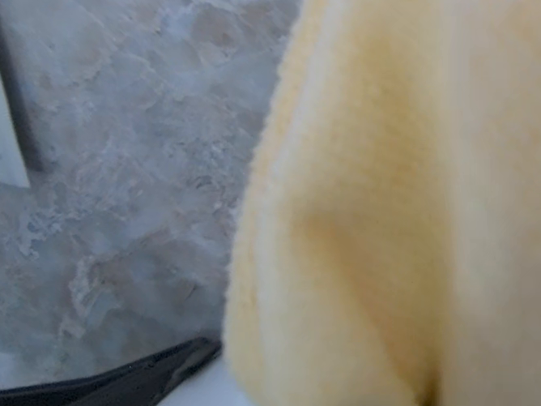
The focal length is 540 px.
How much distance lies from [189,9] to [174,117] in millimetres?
25

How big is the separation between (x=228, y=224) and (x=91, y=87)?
4.7cm

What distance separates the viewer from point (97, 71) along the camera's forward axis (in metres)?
0.14

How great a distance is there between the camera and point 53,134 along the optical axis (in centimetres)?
16.2

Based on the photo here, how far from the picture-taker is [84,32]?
139mm

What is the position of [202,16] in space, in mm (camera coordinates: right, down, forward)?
(-14, -37, 116)

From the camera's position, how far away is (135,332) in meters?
0.18

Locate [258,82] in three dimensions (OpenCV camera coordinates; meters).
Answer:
(-0.002, -0.024, 0.115)

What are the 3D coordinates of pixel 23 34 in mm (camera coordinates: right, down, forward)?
(-61, -41, 152)

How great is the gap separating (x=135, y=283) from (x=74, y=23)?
6.8 cm

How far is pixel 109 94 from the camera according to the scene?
143 mm

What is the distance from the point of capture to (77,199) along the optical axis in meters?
0.17

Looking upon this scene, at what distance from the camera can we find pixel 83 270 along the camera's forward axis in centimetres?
18.1

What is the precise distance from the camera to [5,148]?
0.550 ft

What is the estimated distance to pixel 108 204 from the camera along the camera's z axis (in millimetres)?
161

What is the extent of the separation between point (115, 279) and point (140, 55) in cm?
6.7

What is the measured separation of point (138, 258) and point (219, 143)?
0.05 m
